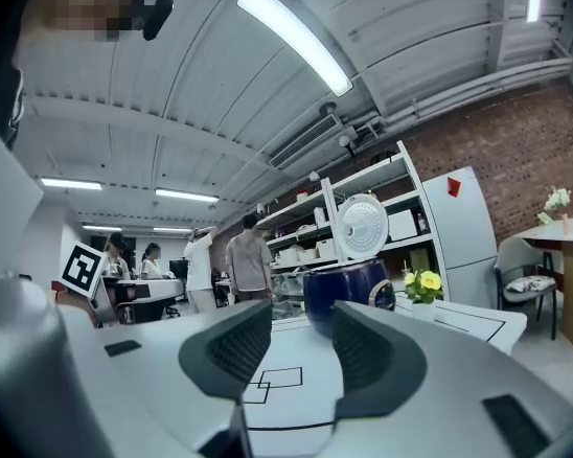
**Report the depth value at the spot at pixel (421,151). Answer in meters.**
1.53 metres.

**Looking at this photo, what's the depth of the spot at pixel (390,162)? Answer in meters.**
1.33 metres.

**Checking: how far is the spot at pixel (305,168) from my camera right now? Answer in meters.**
2.57 metres.

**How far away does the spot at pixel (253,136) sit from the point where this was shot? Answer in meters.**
2.10 metres.

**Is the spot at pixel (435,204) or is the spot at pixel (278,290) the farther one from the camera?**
The spot at pixel (278,290).

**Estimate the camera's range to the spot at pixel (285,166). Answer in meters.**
2.50 metres.

